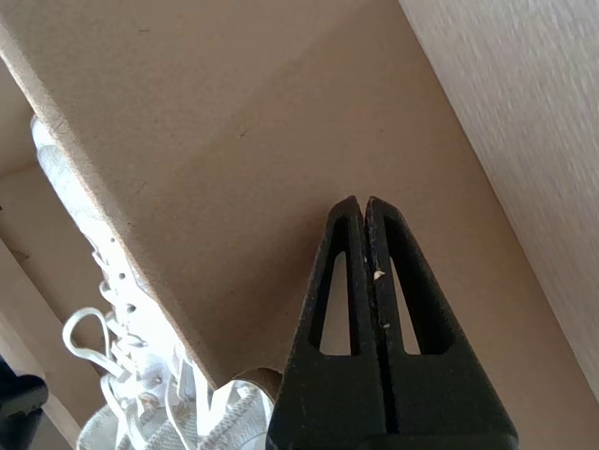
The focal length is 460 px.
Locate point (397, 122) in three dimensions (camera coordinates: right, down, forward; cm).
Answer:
(3.4, -3.5, 15.9)

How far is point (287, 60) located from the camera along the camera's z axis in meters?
0.13

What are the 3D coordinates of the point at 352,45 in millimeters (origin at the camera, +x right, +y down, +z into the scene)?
(17, -58, 151)

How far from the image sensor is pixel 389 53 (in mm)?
162

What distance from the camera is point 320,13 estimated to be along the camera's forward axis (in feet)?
0.47

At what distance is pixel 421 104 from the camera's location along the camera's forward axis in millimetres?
167

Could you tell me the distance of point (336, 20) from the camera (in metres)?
0.15

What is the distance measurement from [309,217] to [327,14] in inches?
2.62

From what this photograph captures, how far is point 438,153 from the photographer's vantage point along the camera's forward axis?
0.17 m

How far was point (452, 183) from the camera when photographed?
170 mm

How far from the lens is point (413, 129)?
162 millimetres

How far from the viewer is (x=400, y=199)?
0.504 ft

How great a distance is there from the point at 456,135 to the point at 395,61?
0.123 feet

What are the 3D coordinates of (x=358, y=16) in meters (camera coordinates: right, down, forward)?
(0.020, -0.069, 0.155)
